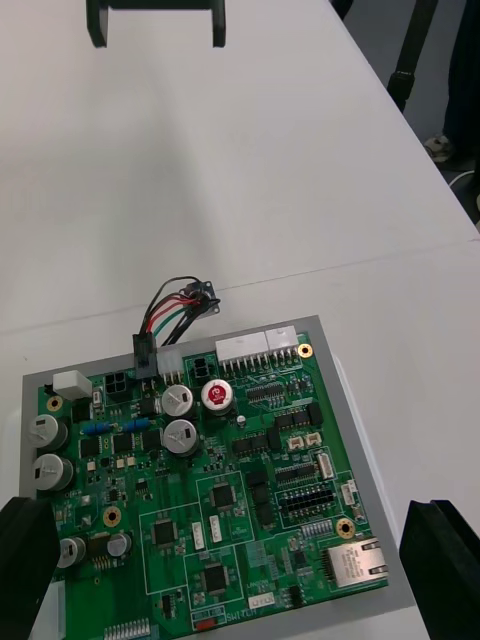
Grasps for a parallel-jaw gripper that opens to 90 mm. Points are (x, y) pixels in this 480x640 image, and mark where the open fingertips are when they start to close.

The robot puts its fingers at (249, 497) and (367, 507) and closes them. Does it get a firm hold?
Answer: Yes

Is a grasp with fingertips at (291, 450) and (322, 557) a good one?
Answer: No

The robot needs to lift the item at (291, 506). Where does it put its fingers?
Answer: [[302, 474], [315, 527]]

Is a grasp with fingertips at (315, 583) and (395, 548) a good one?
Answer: Yes

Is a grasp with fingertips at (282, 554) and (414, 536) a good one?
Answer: Yes

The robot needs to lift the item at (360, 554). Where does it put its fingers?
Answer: [[340, 516], [366, 606]]

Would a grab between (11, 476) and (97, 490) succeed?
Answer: Yes

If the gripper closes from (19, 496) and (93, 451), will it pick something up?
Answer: Yes

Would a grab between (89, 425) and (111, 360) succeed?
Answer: No

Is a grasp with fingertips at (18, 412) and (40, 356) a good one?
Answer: No

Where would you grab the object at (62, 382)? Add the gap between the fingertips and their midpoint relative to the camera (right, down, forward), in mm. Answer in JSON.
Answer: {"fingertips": [[73, 420], [95, 363]], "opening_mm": 36, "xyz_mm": [-89, 42, 234]}

